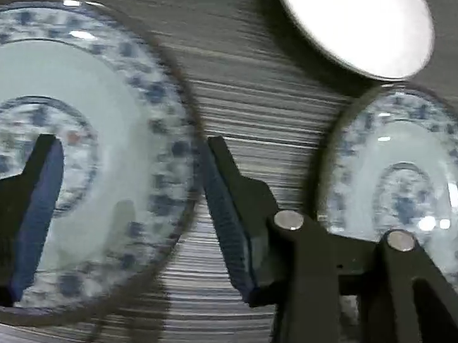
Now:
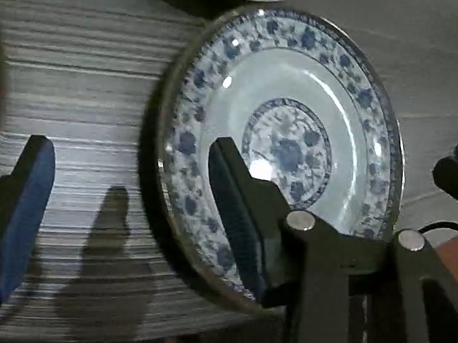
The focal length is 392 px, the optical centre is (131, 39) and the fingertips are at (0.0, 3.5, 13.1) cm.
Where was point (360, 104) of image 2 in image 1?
out of view
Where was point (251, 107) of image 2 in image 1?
[380, 171]
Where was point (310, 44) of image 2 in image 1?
[425, 116]
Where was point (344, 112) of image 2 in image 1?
[447, 173]
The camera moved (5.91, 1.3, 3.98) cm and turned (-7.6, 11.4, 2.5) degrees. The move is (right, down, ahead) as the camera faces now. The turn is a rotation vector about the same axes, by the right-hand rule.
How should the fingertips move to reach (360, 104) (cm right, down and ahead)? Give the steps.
In image 1: out of view, so can't triangulate
Estimated depth ≈ 24.5 cm
Right of the camera ≈ 16.6 cm
Down from the camera ≈ 4.7 cm
Offset = (right, down, depth) − fingertips = (16.6, 4.7, 24.5) − (0.0, 3.5, 13.1) = (16.6, 1.2, 11.4) cm
Between the fingers? no
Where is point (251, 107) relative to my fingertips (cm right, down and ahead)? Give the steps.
In image 1: (380, 171)
Lens distortion: too large to triangulate
Estimated depth ≈ 22.5 cm
Right of the camera ≈ 7.2 cm
Down from the camera ≈ 4.1 cm
Offset = (right, down, depth) − fingertips = (7.2, 4.1, 22.5) − (0.0, 3.5, 13.1) = (7.2, 0.6, 9.4) cm
Between the fingers? no
